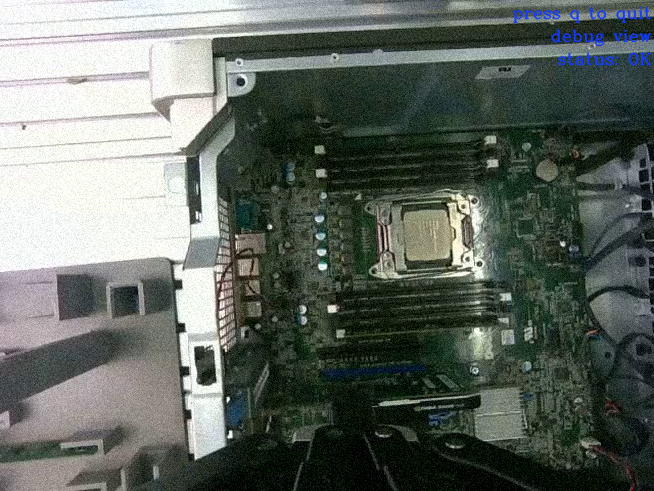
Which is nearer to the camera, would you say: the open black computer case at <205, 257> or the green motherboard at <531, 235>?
open black computer case

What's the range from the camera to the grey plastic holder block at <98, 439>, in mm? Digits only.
337

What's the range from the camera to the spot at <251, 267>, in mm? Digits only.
325

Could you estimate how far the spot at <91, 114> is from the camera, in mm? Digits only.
375

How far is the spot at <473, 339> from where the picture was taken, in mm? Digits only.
358

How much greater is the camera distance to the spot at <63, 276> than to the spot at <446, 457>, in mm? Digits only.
231

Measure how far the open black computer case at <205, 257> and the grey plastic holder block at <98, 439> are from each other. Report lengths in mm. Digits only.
239

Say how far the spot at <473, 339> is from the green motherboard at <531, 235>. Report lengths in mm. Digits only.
107

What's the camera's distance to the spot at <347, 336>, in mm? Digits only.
352

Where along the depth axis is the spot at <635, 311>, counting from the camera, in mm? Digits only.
362

